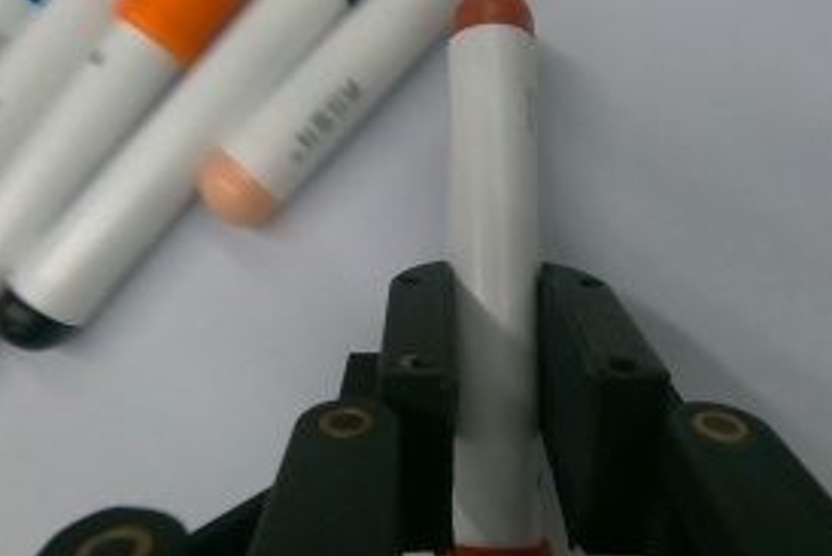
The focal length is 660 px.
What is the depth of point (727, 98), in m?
0.13
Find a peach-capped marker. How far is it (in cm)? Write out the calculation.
Position in the image: (277, 147)
Opposite edges: (347, 19), (402, 72)
Size in pixels = √((402 − 347)² + (72 − 19)²) = 76 px
Physical size ≈ 1.4 cm
Distance from the camera = focal length × physical size / size in pixels = 660 × 1.4 / 76 = 12.2 cm
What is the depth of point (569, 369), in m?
0.08
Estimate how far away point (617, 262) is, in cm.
12.3
